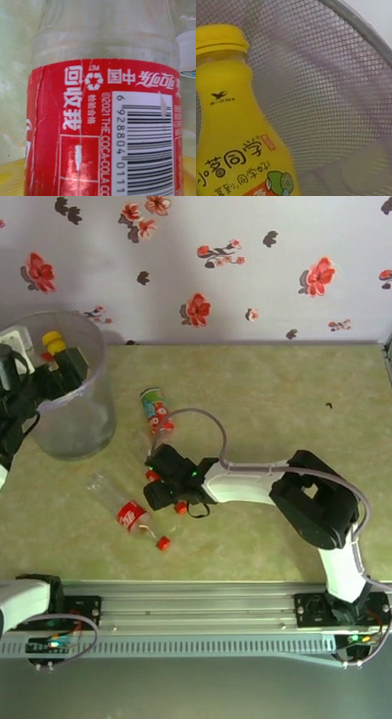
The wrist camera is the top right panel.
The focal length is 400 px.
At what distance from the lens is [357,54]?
0.28m

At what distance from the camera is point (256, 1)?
305mm

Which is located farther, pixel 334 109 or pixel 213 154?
pixel 334 109

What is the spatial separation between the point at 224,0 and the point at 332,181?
15.4 cm

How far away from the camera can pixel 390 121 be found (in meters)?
0.26

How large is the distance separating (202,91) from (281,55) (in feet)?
0.22

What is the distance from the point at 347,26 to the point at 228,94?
9.3 cm

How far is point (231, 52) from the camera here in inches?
11.57

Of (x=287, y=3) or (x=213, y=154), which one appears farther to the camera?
(x=287, y=3)

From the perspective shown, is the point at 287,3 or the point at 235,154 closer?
the point at 235,154

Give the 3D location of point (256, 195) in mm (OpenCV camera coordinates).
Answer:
(-23, 61, 257)

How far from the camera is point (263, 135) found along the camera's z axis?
28.0 cm

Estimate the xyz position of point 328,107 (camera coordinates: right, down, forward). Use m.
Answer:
(0.026, 0.007, 0.312)

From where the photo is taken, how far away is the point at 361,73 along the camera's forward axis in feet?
0.93

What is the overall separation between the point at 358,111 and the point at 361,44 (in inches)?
1.86

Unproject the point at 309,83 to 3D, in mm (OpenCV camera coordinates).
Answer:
(13, -11, 320)

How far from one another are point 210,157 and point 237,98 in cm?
4.4

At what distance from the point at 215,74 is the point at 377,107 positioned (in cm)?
11.0

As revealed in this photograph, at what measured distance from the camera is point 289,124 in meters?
0.34

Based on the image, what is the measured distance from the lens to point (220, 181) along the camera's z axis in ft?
0.86

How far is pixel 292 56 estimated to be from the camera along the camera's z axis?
321 mm
